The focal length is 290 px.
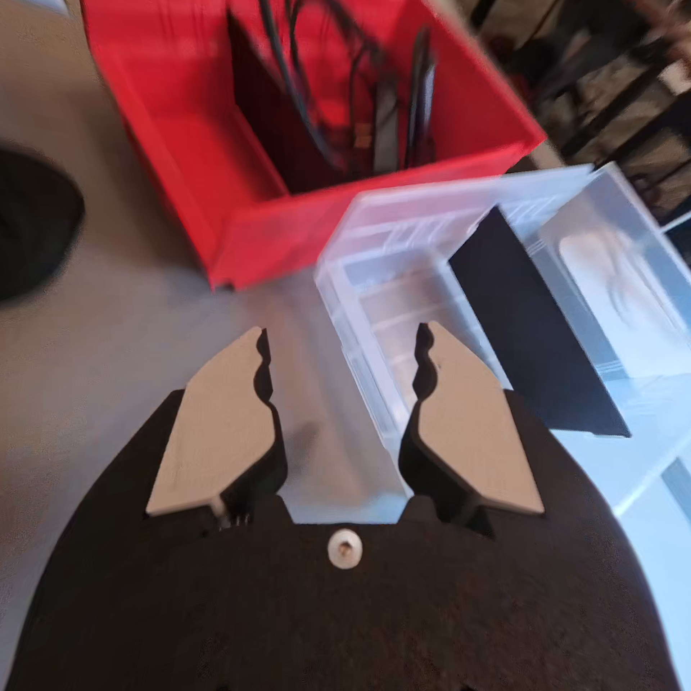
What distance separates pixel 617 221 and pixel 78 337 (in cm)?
47.0

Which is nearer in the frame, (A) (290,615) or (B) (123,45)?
(A) (290,615)

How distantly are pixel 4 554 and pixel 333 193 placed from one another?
0.264m

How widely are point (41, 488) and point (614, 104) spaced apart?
220.8 centimetres

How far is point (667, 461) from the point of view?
0.193m

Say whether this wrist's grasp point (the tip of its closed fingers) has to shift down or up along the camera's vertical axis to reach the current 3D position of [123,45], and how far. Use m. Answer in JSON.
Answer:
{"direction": "up", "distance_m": 0.213}

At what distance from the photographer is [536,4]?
2657 millimetres

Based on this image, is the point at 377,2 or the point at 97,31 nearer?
the point at 97,31

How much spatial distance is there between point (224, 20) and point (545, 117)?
2668 mm

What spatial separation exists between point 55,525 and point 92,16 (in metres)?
0.324

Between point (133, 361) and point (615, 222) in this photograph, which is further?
point (615, 222)

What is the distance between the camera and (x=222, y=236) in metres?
0.156

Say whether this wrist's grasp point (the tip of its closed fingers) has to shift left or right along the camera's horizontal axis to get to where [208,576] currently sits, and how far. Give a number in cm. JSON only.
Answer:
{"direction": "left", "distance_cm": 2.1}

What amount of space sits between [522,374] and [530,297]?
7.0cm

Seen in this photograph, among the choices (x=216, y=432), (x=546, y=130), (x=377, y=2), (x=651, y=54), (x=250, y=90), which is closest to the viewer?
(x=216, y=432)

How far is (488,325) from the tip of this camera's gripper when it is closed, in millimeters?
187

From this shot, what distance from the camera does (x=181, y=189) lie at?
0.612 feet

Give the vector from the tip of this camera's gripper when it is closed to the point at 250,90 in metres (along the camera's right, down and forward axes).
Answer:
(-0.083, -0.216, 0.111)

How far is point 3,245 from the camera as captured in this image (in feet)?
0.589

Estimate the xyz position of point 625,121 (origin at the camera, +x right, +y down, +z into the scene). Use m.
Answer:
(2.284, -1.826, 2.367)

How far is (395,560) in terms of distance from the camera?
4.8 centimetres

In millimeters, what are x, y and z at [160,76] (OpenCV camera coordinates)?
(-153, -223, 240)

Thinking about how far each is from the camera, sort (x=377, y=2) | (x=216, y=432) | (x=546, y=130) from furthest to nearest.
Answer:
(x=546, y=130), (x=377, y=2), (x=216, y=432)

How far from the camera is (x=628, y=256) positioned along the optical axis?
40.6 centimetres

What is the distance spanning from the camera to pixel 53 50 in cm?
25.5

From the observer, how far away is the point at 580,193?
0.973 ft

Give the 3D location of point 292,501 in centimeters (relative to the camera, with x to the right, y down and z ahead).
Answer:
(-3.7, 10.7, 20.0)
